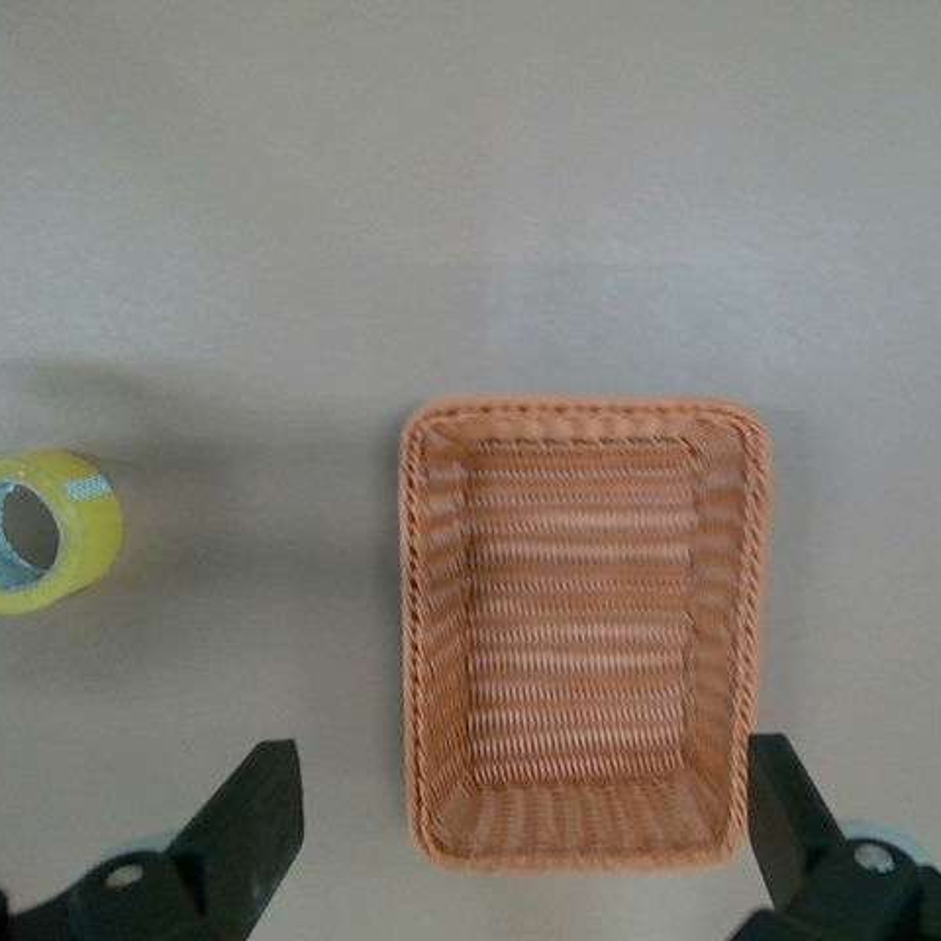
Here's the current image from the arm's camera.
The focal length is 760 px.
Quick check: width of the basket?
(a) 12 cm
(b) 3 cm
(c) 6 cm
(d) 24 cm
=> d
What's the length of the vector from the basket at (428, 626) to the tape at (87, 545)?
(a) 11 cm
(b) 25 cm
=> b
Estimate depth: the tape.
(a) 53 cm
(b) 7 cm
(c) 13 cm
(d) 26 cm
=> a
